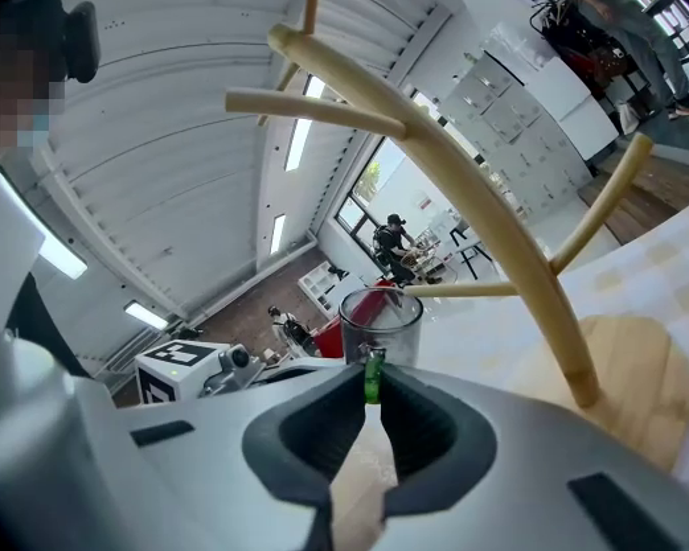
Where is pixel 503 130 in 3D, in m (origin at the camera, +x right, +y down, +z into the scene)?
(1.684, -1.604, 1.455)

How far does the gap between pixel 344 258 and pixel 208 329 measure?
3.486 m

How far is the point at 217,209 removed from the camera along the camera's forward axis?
246.3 cm

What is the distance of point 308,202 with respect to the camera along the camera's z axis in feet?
13.797

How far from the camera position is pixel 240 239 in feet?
11.340

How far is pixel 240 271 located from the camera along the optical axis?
4197mm

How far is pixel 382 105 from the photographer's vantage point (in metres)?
0.071

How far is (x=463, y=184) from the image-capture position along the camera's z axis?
0.225 ft

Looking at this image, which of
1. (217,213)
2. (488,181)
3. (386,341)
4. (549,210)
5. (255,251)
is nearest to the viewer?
(488,181)

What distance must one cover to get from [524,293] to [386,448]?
24.7 cm

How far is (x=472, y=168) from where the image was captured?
0.214 feet

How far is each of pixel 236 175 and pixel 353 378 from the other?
9.353 feet

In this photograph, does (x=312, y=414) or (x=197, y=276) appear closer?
(x=312, y=414)

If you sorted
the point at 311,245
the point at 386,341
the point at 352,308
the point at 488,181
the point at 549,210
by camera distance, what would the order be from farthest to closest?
the point at 311,245, the point at 549,210, the point at 352,308, the point at 386,341, the point at 488,181

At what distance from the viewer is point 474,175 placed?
6.5 centimetres

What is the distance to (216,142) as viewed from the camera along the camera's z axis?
1642 mm

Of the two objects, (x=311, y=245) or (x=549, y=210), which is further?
(x=311, y=245)

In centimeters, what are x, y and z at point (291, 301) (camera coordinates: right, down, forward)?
(-123.9, 61.7, 464.3)

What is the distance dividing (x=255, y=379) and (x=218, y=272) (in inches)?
169.89

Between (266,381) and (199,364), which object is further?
(266,381)

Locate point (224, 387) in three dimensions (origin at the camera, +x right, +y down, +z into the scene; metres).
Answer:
(-0.098, 0.089, 0.139)

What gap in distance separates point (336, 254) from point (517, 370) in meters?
4.941
